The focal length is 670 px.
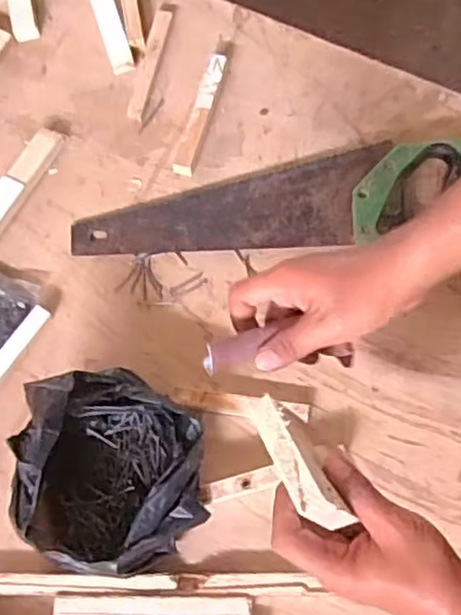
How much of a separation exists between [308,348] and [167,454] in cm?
20.5

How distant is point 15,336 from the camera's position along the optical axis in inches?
26.14

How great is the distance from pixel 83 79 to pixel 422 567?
0.614m

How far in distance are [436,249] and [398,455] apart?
26.1cm

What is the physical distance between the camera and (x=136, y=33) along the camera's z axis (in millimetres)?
755

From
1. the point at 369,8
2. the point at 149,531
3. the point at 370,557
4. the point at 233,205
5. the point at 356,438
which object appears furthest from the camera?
the point at 369,8

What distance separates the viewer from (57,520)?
61.7 centimetres

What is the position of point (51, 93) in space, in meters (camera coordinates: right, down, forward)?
(-0.202, -0.241, 0.762)

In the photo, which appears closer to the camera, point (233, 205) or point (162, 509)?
point (162, 509)

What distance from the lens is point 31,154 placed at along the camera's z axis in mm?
725

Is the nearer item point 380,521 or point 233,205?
point 380,521

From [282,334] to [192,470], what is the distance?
18.2cm

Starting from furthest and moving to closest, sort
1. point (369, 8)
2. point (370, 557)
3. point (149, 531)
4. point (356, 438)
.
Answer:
point (369, 8) > point (356, 438) > point (149, 531) > point (370, 557)

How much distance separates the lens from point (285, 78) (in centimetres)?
75.6

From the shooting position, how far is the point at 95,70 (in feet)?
2.517

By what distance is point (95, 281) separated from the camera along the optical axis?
0.698 meters

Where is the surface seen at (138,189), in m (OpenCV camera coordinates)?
(-0.099, -0.127, 0.726)

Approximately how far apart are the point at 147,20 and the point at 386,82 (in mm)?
276

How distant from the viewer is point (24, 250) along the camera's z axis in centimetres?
71.5

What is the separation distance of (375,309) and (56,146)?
430 mm

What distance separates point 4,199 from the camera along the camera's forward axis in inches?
27.76

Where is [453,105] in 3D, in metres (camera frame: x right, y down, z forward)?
(0.239, -0.215, 0.730)
